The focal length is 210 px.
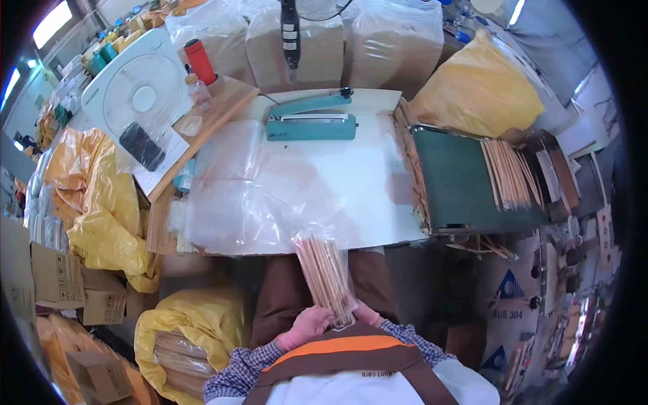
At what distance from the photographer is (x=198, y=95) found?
0.571 meters

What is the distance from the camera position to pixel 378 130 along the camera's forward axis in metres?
0.729

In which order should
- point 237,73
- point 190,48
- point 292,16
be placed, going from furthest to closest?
point 237,73
point 292,16
point 190,48

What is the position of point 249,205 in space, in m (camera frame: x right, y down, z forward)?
(-0.176, 0.024, 0.588)

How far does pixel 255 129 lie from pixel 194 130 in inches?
9.05

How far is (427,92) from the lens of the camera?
0.697 m

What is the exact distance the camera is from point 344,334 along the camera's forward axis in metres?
0.306

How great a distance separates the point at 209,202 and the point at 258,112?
37.3 centimetres

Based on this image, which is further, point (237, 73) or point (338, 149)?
point (237, 73)

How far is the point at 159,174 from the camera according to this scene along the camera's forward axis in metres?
0.521

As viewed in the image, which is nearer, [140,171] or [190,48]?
[190,48]

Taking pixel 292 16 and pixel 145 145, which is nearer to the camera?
pixel 145 145

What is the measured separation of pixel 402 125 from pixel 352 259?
0.523 m

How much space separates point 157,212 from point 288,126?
51.3 centimetres

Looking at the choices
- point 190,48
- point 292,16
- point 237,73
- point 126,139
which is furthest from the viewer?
point 237,73

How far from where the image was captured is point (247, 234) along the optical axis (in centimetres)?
58.1

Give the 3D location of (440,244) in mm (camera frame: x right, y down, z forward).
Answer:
(722, 263, 975)

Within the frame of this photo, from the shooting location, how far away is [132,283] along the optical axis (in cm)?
61.1

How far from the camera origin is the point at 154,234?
0.494m

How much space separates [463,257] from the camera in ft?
3.241

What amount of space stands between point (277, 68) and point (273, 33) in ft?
0.712

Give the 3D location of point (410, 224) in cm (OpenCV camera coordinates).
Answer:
(31.1, 8.4, 59.2)

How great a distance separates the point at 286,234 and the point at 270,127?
0.366 m
